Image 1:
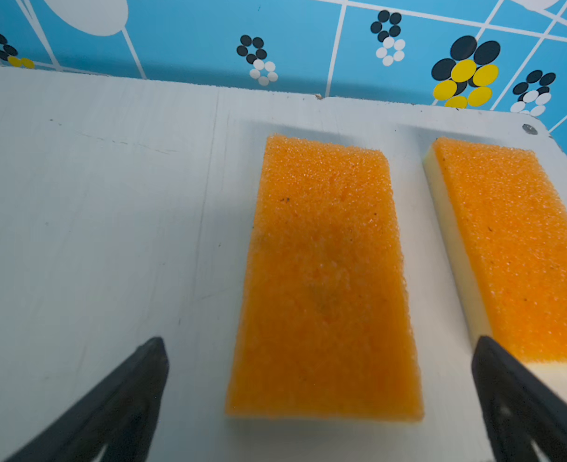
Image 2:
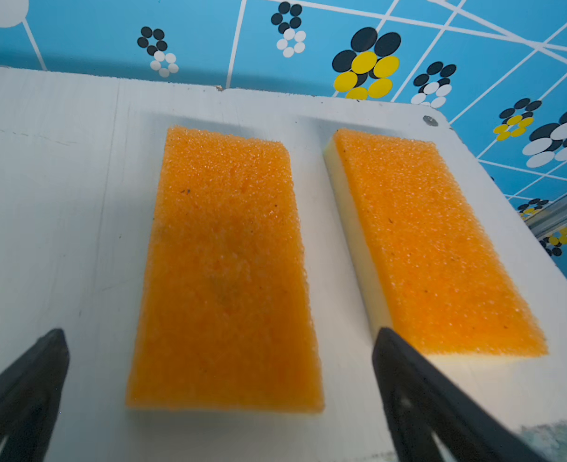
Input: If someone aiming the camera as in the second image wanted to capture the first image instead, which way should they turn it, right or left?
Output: left
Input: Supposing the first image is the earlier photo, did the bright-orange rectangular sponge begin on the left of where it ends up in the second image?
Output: no
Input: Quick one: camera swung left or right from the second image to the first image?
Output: left
